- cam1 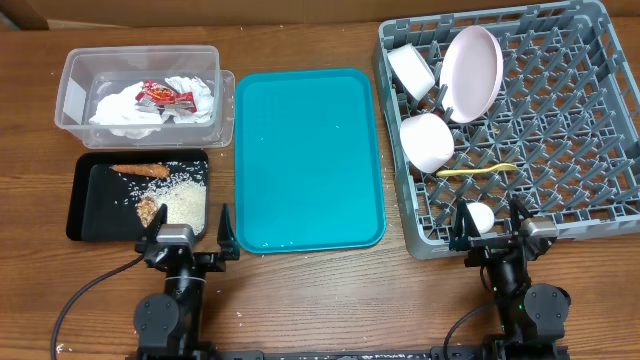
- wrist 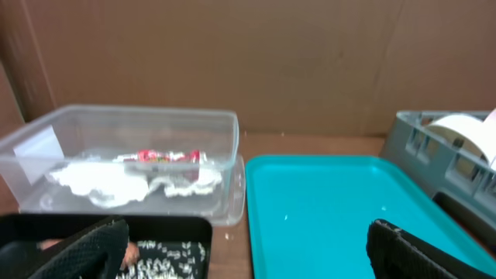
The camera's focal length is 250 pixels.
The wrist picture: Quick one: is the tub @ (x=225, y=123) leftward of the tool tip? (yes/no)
yes
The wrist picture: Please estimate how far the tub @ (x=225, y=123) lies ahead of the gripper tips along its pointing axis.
358mm
